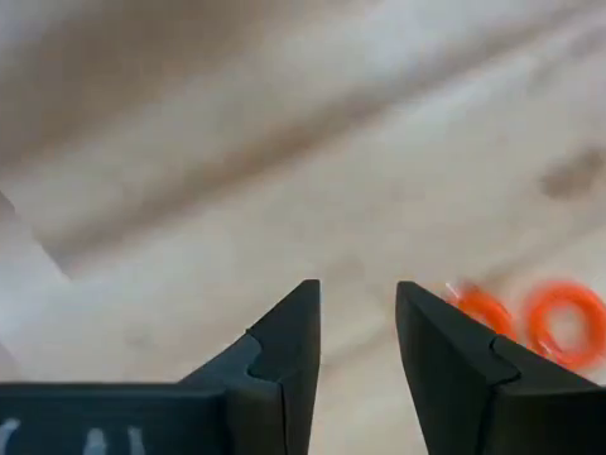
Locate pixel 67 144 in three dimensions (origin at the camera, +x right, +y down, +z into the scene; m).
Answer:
(-0.092, -0.032, 0.165)

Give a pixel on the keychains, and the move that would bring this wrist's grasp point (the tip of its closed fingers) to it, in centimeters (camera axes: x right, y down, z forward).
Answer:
(564, 321), offset (12.0, 2.9, 9.5)

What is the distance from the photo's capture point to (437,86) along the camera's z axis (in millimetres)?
171

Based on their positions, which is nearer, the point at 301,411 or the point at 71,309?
the point at 301,411

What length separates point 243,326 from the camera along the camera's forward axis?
0.631 feet

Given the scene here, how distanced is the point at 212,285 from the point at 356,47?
0.12m

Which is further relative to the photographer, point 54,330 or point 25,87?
point 54,330

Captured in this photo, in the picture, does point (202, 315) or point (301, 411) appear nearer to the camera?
point (301, 411)

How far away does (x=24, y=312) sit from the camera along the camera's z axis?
18.1 cm

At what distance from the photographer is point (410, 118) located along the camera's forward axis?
174 mm

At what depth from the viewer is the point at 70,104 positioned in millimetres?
161

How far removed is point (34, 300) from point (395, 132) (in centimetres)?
17.1

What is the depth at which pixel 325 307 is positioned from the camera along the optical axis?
0.19 m

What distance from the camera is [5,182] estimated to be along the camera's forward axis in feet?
0.55

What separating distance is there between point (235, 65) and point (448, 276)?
135mm

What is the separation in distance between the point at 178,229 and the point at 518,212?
0.16 m

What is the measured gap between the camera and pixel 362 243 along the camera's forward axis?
18.7 cm

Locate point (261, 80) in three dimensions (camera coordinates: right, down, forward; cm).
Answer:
(-1.6, -5.9, 16.5)
